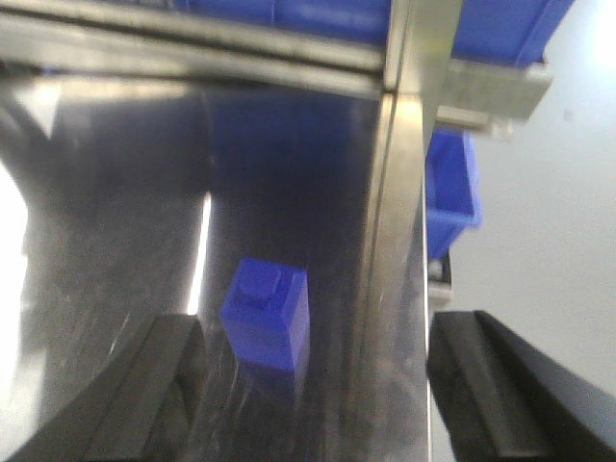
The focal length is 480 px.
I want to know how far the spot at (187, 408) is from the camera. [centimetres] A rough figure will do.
Roughly 10 cm from the viewpoint.

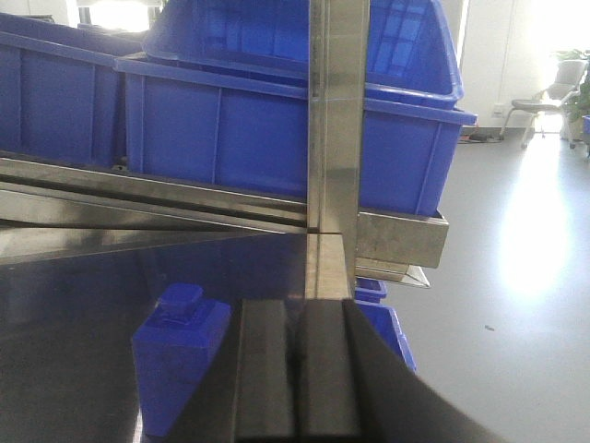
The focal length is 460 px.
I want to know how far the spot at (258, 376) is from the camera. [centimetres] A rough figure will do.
Roughly 9 cm from the viewpoint.

